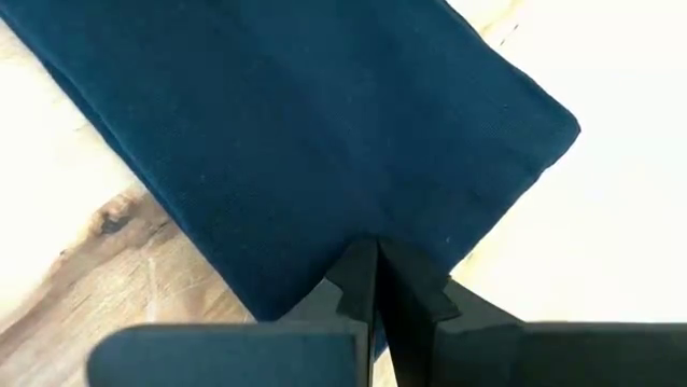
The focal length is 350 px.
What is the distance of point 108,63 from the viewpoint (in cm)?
9.5

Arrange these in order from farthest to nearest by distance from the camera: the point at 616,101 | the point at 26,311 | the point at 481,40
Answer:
the point at 616,101 > the point at 481,40 > the point at 26,311

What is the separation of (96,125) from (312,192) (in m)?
0.062

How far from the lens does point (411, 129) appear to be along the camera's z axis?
0.122m

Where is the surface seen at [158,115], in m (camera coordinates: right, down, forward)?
(-0.052, -0.022, 0.097)

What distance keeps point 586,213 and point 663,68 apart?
12.4 centimetres

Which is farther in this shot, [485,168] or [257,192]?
[485,168]

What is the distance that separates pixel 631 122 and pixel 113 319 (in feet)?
0.783

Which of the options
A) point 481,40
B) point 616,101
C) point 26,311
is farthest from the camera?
point 616,101

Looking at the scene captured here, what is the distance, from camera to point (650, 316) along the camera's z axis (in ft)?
0.512

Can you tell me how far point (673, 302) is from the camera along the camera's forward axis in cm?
16.3

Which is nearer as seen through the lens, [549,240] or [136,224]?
[136,224]

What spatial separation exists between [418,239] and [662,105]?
18.5 cm

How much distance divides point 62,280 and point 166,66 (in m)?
0.063

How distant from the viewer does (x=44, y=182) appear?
0.287ft

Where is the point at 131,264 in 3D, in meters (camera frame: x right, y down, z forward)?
(-0.056, 0.019, 0.091)

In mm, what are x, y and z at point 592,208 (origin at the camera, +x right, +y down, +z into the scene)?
(113, 7, 157)

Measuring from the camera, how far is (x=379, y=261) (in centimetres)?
8.8

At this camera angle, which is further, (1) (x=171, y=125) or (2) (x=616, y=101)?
(2) (x=616, y=101)

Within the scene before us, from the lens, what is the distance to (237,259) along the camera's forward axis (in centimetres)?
9.8

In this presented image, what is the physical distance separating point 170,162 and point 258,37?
48 mm

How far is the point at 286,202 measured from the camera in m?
0.105

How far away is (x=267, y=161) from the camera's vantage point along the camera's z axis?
105 mm
